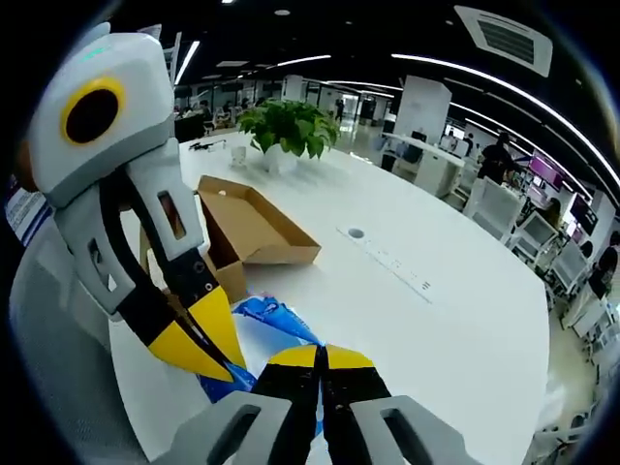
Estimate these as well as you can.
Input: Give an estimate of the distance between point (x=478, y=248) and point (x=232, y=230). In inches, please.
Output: 29 inches
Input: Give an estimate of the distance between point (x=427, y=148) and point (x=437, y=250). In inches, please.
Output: 113 inches
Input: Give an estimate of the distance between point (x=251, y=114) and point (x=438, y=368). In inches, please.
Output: 36 inches
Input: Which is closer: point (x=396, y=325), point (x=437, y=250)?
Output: Point (x=396, y=325)
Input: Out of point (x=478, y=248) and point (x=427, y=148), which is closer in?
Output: Point (x=478, y=248)
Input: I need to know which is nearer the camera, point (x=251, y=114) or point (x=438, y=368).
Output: Point (x=438, y=368)
